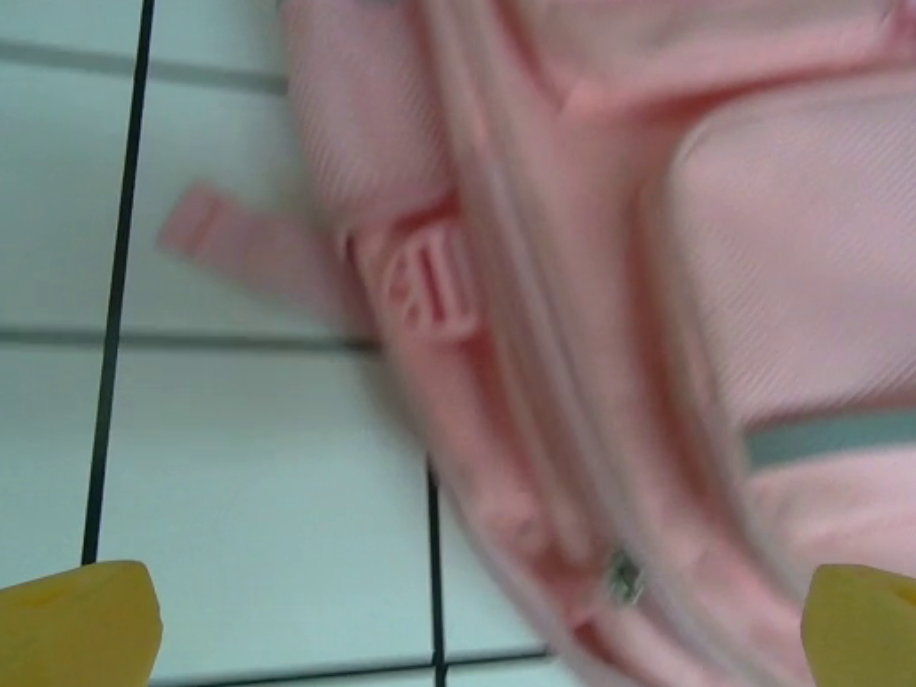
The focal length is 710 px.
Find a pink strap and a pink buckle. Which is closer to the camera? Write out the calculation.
Pink strap: pixel (280, 257), depth ≈ 23.7 cm
Pink buckle: pixel (429, 282), depth ≈ 20.8 cm
Comparison: 20.8 < 23.7
Closer: pink buckle
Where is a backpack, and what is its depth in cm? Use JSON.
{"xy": [678, 184], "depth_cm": 17.7}
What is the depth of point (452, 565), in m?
0.222
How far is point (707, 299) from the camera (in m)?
0.165
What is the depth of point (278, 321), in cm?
23.1
